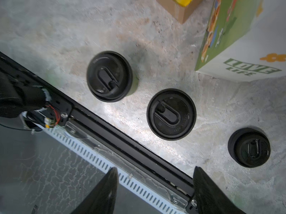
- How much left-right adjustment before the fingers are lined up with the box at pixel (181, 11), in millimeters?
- It's 61 millimeters to the right.
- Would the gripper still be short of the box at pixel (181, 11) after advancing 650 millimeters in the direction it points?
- no
